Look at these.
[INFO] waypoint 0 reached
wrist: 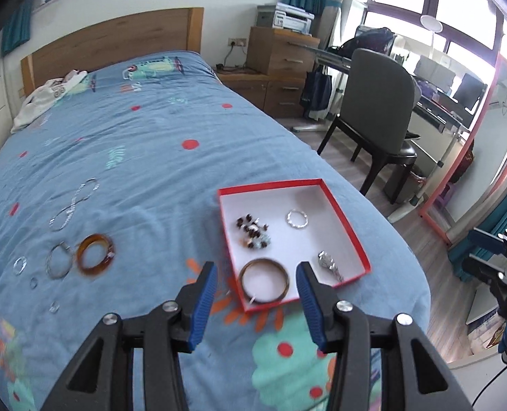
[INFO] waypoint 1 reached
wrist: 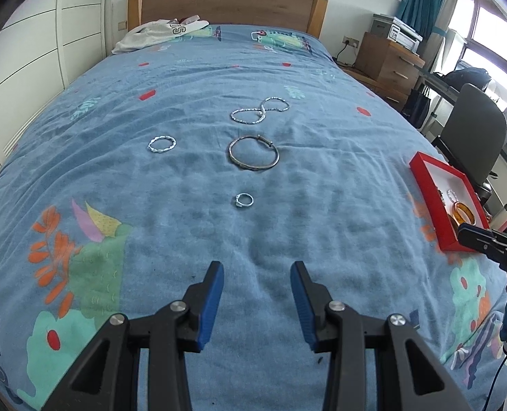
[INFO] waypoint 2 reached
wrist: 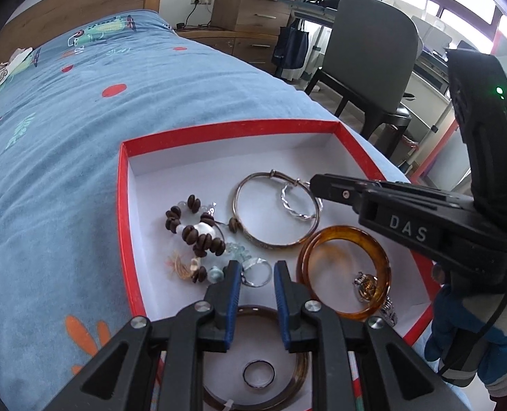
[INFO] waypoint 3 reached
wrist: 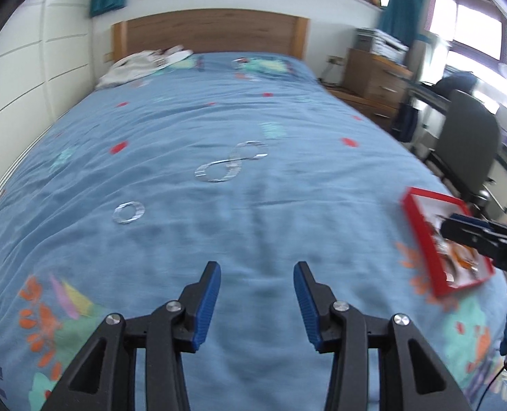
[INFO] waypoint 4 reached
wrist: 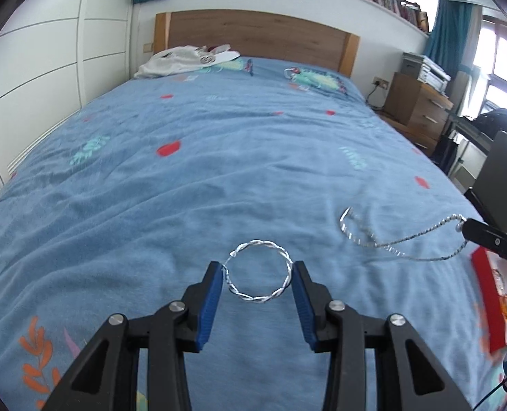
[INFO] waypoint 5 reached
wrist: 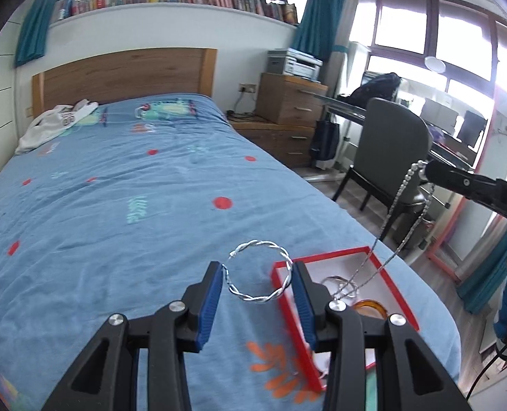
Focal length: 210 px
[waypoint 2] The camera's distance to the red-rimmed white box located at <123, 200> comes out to 11 cm.
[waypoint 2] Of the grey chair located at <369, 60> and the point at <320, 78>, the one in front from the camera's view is the grey chair located at <369, 60>.
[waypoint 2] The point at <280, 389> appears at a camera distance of 9 cm.
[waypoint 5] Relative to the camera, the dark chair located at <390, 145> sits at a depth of 82 cm.
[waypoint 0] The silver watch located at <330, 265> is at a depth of 31 cm.
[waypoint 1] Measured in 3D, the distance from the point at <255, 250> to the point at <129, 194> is 16 cm.
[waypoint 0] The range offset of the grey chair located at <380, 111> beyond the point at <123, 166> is 35 cm.
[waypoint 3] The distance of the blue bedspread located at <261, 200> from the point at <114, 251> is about 21 cm.
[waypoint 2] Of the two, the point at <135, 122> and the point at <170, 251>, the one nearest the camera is the point at <170, 251>.
